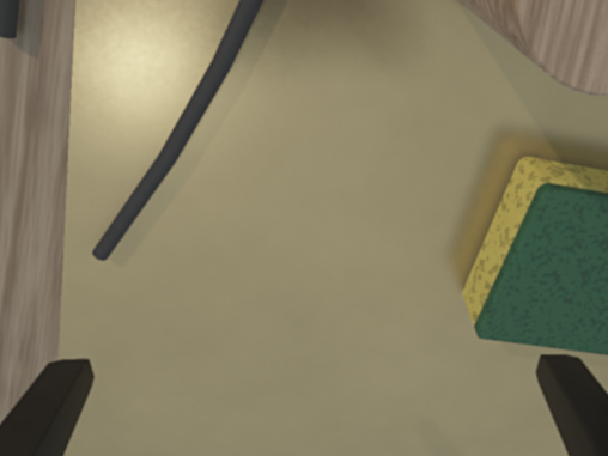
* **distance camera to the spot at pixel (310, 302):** 23cm.
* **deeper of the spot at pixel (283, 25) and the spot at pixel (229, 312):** The spot at pixel (229, 312).
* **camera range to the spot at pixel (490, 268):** 20cm.
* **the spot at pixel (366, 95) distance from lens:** 18cm.
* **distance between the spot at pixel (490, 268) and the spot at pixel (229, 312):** 11cm.
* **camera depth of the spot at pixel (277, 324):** 24cm.
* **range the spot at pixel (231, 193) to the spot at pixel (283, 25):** 6cm.
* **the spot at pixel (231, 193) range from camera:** 20cm.
